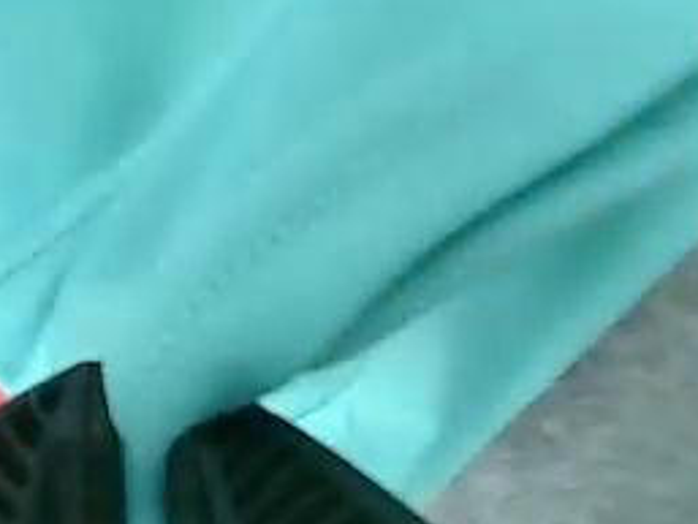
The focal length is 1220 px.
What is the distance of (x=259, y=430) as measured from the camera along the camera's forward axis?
125mm

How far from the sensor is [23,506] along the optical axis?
4.17 inches

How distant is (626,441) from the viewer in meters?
0.233

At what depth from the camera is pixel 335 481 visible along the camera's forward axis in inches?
4.47

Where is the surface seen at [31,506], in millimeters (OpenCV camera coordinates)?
(-28, 21, 106)

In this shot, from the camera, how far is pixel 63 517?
11.6 centimetres

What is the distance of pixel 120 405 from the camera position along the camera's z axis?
0.126 meters

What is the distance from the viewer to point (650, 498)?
0.768 ft

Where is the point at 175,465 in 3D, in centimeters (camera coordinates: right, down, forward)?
(-1.8, 2.1, 12.5)

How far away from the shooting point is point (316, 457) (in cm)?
11.8

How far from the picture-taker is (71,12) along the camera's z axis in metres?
0.203

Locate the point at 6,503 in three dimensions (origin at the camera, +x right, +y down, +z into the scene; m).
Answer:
(-0.030, 0.021, 0.107)
